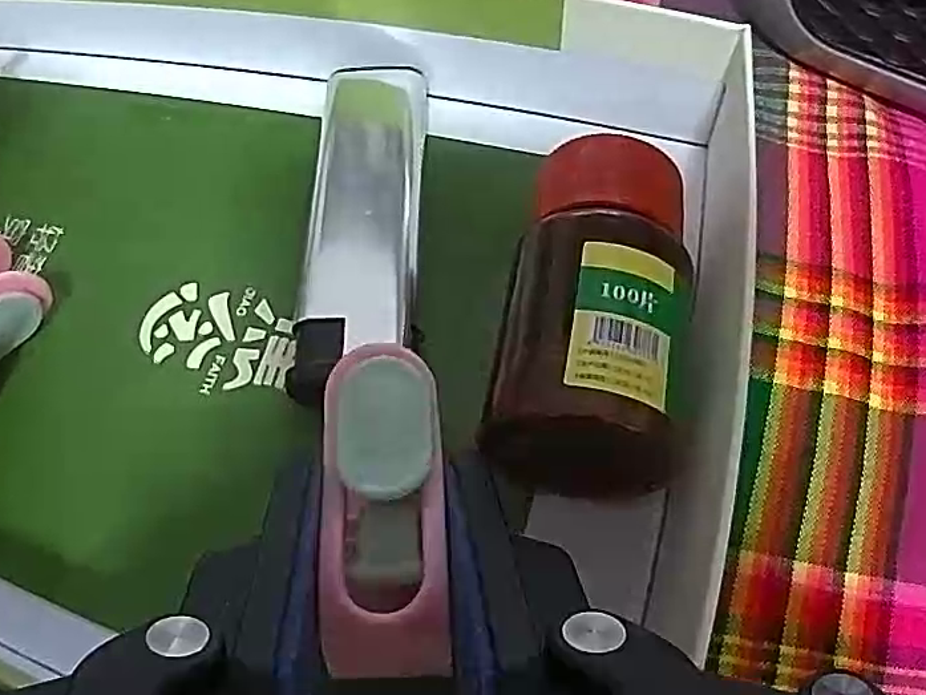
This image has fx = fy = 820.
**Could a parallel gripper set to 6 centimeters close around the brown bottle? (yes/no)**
yes

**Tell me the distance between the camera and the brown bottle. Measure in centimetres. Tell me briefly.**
11.4 centimeters or so.

